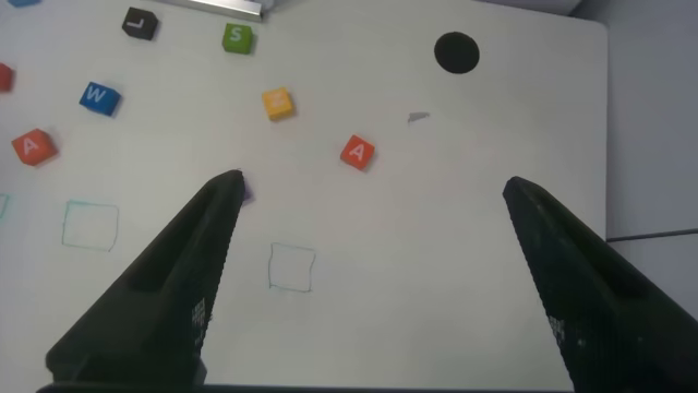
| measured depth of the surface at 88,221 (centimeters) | 39 |
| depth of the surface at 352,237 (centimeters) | 41 |
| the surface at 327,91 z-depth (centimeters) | 44 |
